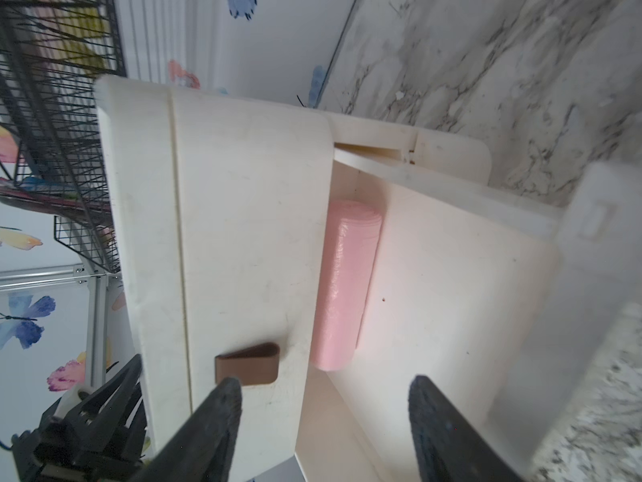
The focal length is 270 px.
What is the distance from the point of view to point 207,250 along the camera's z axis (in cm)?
13.1

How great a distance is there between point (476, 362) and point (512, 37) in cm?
22.0

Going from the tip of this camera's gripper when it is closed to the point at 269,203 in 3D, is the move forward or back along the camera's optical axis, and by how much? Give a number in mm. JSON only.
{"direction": "forward", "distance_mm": 43}

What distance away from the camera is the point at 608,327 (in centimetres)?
6.6

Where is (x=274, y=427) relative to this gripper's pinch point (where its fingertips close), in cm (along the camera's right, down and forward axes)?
(-3.4, 8.2, 10.9)

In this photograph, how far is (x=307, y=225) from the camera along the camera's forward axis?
6.12 inches

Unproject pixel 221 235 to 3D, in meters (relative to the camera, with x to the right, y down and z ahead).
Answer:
(-0.049, -0.003, 0.132)

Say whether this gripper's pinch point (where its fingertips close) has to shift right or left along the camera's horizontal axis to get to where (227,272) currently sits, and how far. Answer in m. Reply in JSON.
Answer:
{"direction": "left", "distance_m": 0.048}

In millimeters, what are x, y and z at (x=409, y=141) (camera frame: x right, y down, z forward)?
(62, -65, 191)

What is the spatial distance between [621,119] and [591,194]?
157 mm

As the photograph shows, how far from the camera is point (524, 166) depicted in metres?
0.20

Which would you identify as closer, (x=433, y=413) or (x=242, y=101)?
(x=433, y=413)

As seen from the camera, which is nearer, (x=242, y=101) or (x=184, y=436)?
(x=184, y=436)

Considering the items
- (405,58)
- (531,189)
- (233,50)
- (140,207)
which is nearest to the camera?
(140,207)

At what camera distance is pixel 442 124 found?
0.26 meters

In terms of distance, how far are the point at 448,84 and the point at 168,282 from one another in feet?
0.90

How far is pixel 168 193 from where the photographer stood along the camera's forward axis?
0.11 metres

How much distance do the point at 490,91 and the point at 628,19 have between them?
76 millimetres

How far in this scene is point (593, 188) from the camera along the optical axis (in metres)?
0.07

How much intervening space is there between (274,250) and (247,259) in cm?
1.5

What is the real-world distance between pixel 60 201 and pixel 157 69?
0.21 m

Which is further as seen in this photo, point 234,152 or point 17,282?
point 17,282

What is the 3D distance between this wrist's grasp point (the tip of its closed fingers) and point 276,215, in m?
0.08

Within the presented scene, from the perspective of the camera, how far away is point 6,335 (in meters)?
0.54

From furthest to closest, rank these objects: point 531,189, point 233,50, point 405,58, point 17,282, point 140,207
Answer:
point 17,282 > point 233,50 > point 405,58 > point 531,189 > point 140,207

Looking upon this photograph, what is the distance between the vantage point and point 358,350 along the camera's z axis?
9.91 inches

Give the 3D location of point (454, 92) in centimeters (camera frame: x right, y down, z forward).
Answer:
(12.1, -12.6, 24.7)
